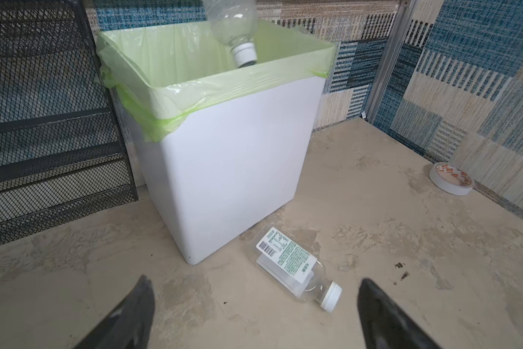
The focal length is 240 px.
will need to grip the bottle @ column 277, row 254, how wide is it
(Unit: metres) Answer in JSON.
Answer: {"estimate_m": 0.067}
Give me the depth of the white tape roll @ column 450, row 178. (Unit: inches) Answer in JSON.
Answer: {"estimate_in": 24.2}
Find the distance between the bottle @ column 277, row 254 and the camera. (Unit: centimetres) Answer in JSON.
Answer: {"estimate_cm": 41.0}
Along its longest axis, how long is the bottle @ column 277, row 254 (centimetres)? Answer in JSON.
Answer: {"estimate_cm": 17.7}
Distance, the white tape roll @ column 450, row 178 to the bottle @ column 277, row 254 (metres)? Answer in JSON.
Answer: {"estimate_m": 0.507}
